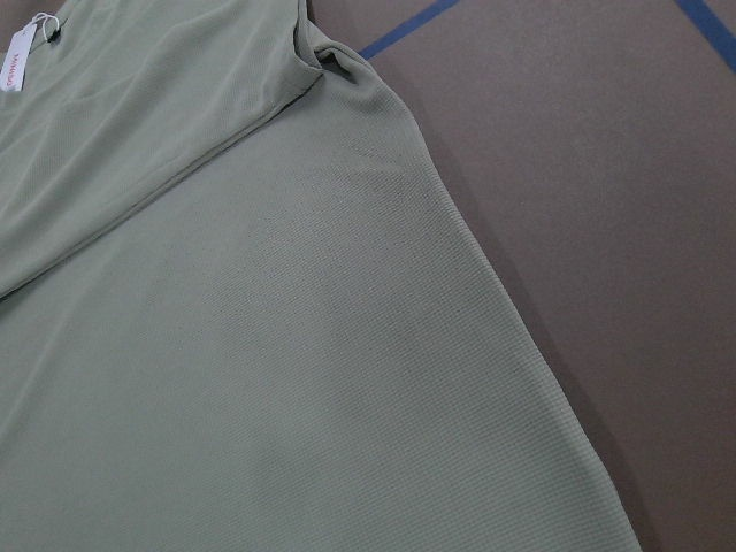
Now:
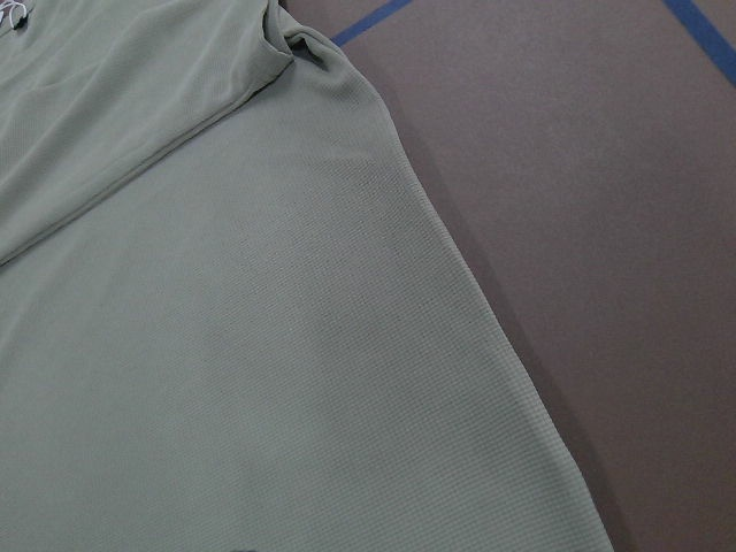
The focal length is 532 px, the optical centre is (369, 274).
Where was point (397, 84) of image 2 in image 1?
[425, 97]
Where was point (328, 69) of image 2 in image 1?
[357, 83]
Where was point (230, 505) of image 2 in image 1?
[271, 503]
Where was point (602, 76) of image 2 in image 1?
[627, 90]
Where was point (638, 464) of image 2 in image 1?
[664, 467]
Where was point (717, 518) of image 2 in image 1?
out of view
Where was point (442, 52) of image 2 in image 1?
[468, 65]
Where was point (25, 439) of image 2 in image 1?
[73, 439]
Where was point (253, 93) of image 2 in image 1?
[284, 106]
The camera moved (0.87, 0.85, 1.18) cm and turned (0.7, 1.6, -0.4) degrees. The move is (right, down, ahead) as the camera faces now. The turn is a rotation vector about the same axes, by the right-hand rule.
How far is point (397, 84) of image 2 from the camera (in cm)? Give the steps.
Same point in image 1: (425, 97)
Lens distortion: small
With the camera's turn undone = (425, 97) rotated by (-0.7, -1.6, 0.4) degrees = (411, 105)
Shift in y = 105 − 84 = 21 px
Pixels from centre = 105 − 274 = -169 px
Depth = (focal length × move down − pixels from centre × move ahead) ÷ shift = (532 × 0.85 − (-169) × 1.18) ÷ 21 = (452.2 − (-199.42)) ÷ 21 = 651.62 ÷ 21 = 31.0 cm
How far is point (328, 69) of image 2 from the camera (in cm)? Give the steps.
Same point in image 1: (357, 83)
Lens distortion: small
With the camera's turn undone = (357, 83) rotated by (-0.7, -1.6, 0.4) degrees = (344, 90)
Shift in y = 90 − 69 = 21 px
Pixels from centre = 90 − 274 = -184 px
Depth = (focal length × move down − pixels from centre × move ahead) ÷ shift = (532 × 0.85 − (-184) × 1.18) ÷ 21 = (452.2 − (-217.12)) ÷ 21 = 669.32 ÷ 21 = 31.9 cm
